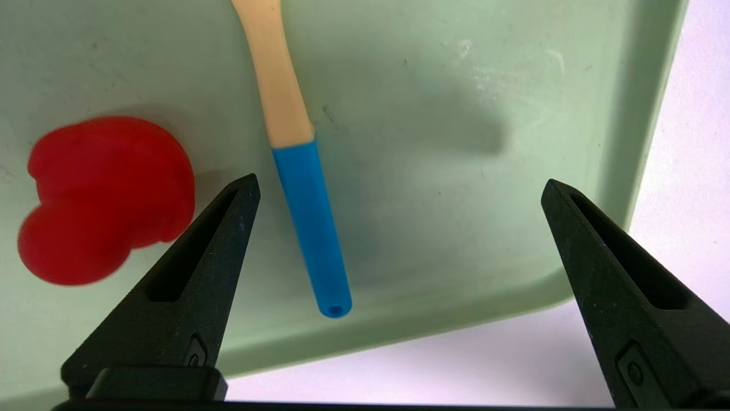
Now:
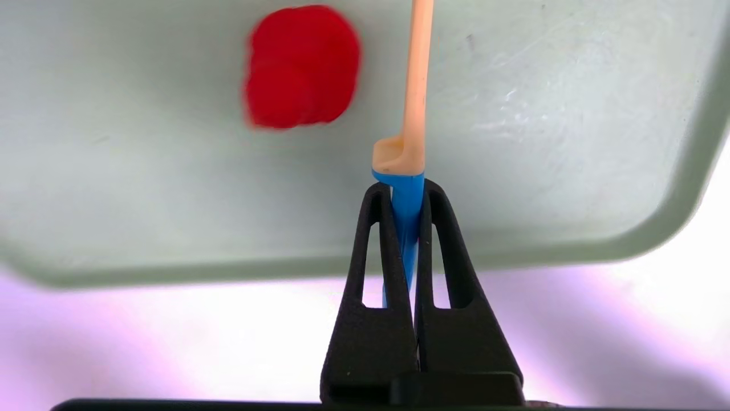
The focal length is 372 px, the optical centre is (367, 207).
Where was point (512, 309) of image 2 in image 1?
[452, 355]
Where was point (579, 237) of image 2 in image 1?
[506, 284]
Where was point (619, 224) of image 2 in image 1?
[546, 264]
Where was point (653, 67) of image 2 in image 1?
[551, 108]
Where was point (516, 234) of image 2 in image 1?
[437, 292]
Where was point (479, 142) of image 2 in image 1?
[370, 215]
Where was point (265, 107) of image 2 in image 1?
[54, 269]
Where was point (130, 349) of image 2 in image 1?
out of view
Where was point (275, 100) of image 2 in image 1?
[64, 260]
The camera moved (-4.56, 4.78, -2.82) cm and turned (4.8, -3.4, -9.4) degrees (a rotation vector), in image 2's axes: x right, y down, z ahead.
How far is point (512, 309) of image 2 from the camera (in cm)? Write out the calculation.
Match in image 1: (452, 355)
Lens distortion: small
Without the rotation = (452, 355) rotated by (-4.8, 3.4, 9.4) degrees = (450, 409)
Parallax in y = 409 - 309 = 100 px
Pixels from centre = 409 - 207 = 202 px
Depth = (focal length · move down - pixels from centre · move ahead) / parallax = (372 · 4.78 - 202 · (-2.82)) / 100 = (1778.16 - (-569.64)) / 100 = 2347.8 / 100 = 23.5 cm
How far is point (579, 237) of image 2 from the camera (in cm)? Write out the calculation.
Match in image 1: (506, 284)
Lens distortion: small
Without the rotation = (506, 284) rotated by (-4.8, 3.4, 9.4) degrees = (517, 344)
Parallax in y = 344 - 237 = 107 px
Pixels from centre = 344 - 207 = 137 px
Depth = (focal length · move down - pixels from centre · move ahead) / parallax = (372 · 4.78 - 137 · (-2.82)) / 107 = (1778.16 - (-386.34)) / 107 = 2164.5 / 107 = 20.2 cm
